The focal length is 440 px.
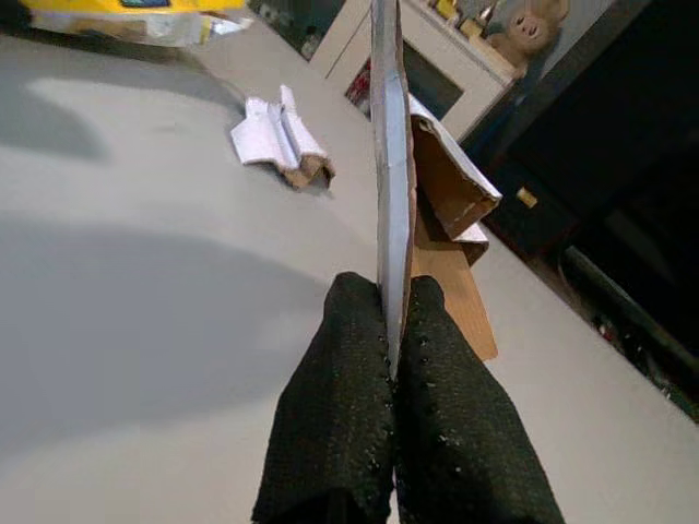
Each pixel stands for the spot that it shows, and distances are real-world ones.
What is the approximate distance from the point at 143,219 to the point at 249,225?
0.240ft

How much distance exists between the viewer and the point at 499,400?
6.3cm

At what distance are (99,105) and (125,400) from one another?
0.699 feet

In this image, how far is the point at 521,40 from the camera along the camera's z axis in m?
1.104

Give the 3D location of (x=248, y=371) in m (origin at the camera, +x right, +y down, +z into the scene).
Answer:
(-0.050, 0.055, 0.211)

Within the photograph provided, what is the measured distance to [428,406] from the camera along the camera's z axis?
0.204 ft

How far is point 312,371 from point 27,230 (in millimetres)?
189

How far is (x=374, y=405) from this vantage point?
0.197ft

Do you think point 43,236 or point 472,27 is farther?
point 472,27

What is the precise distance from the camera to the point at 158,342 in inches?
7.58

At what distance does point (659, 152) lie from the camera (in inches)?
33.89

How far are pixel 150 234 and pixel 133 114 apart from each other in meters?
0.121

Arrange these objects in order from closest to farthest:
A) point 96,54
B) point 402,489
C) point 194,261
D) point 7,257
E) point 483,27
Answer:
point 402,489 → point 7,257 → point 194,261 → point 96,54 → point 483,27

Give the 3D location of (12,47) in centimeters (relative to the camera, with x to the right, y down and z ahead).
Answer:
(-21.4, -13.1, 27.6)

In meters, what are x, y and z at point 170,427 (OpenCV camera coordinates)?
(-0.070, 0.066, 0.169)

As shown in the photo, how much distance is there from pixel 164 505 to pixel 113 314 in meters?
0.082

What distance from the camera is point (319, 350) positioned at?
0.226 ft

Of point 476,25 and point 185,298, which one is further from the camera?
point 476,25

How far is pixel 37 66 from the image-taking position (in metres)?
0.279

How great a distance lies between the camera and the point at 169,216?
25.5cm

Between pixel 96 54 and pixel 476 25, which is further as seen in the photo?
pixel 476 25

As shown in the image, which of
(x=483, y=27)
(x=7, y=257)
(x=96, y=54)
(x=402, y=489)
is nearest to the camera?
(x=402, y=489)

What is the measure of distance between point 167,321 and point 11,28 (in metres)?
0.242
